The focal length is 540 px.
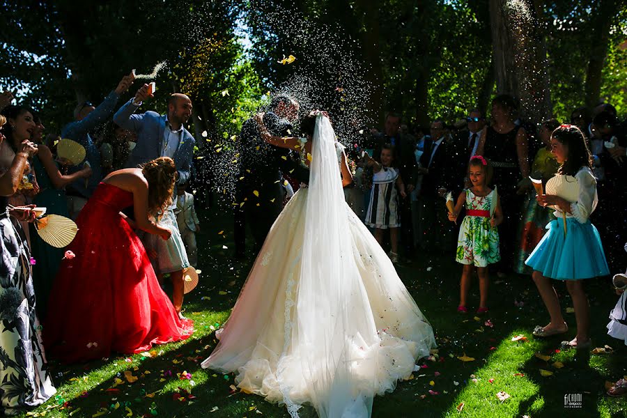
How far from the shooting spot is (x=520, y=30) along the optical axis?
8.09 meters

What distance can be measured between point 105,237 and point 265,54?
402 inches

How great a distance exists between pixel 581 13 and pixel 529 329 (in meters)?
15.4

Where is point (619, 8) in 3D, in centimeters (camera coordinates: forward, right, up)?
(1625, 915, 599)

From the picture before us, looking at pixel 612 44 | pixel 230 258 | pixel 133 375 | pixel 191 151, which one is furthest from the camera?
pixel 612 44

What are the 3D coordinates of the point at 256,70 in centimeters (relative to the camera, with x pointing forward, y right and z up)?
(1480, -155, 379)

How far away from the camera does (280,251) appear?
4.46 meters

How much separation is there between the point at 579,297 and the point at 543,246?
0.49 m

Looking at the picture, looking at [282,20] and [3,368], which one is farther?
[282,20]

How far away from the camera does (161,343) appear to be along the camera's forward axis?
16.1 ft

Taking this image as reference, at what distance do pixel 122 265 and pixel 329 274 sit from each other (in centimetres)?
197

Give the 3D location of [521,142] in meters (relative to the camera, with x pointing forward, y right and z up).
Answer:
(6.52, 2.50, 0.80)

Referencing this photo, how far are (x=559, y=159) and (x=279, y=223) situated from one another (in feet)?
7.85

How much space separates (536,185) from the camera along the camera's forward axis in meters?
4.48

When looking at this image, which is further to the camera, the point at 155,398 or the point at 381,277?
the point at 381,277

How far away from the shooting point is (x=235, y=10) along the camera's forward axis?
12.5 m

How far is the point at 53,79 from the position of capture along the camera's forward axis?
12.8 m

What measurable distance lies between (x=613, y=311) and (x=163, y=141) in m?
4.60

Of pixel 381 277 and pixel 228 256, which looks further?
pixel 228 256

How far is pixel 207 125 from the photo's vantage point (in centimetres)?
1342

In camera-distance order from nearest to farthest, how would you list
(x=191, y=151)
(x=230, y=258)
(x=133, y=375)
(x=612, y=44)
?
(x=133, y=375), (x=191, y=151), (x=230, y=258), (x=612, y=44)

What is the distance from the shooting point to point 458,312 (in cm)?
564

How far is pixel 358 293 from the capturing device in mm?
4023
